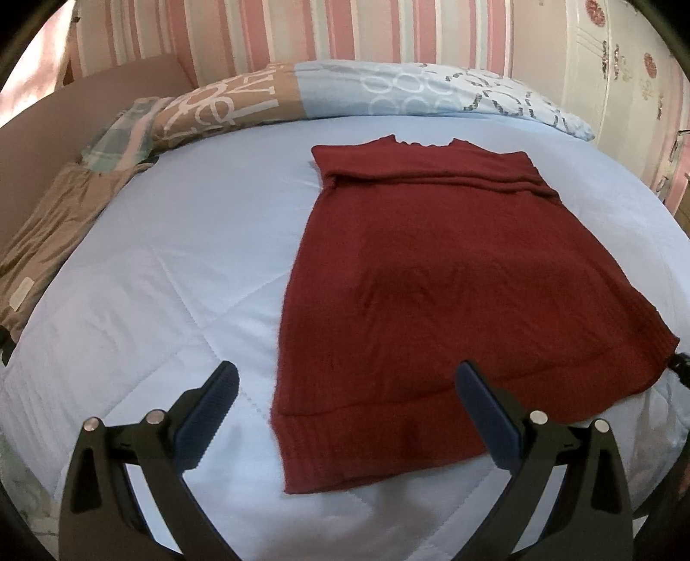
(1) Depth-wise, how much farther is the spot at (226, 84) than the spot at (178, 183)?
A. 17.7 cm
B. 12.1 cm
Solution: A
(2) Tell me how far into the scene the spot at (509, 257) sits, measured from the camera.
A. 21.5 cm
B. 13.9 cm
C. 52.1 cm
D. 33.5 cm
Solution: A
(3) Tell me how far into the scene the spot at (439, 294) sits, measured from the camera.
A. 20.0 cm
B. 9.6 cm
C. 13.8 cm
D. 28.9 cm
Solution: A
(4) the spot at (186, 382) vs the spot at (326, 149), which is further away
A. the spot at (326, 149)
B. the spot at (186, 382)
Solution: A
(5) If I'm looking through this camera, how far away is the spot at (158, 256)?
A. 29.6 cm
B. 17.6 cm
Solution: A
